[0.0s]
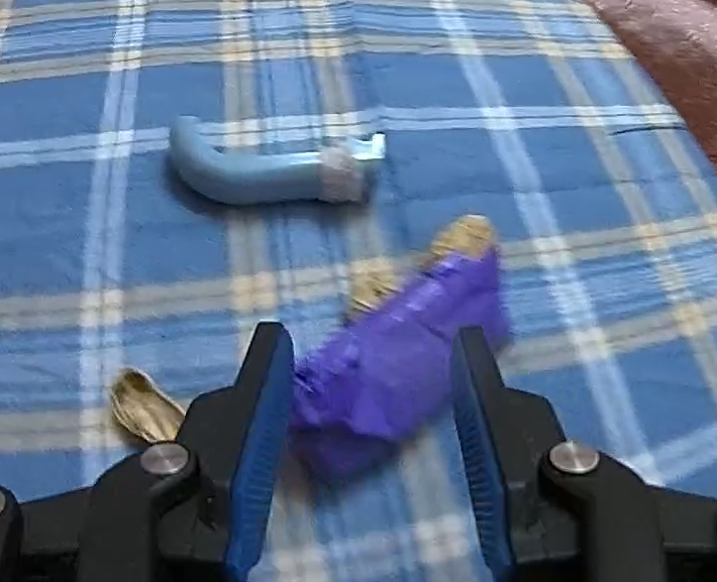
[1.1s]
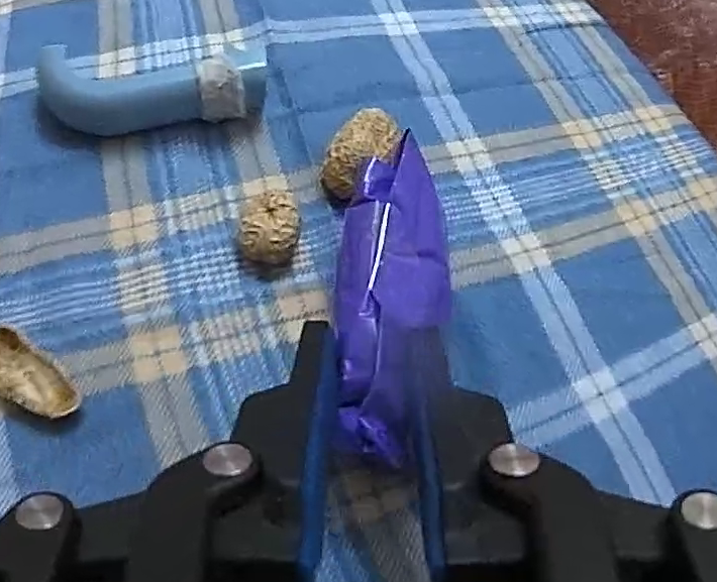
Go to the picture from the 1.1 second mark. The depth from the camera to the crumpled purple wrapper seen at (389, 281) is 0.130 m.
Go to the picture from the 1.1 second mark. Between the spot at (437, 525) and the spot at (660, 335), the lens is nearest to the spot at (437, 525).
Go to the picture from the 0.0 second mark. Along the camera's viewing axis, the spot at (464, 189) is 0.222 m out.
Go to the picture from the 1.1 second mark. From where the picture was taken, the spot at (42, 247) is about 0.150 m away.
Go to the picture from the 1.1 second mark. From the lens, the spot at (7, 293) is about 0.143 m away.
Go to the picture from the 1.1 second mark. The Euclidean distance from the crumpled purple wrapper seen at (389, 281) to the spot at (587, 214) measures 0.090 m.
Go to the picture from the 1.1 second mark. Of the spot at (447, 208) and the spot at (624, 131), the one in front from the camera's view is the spot at (447, 208).
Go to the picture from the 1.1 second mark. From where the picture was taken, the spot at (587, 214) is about 0.187 m away.
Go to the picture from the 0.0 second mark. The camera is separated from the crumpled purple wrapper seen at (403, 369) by 0.157 m.
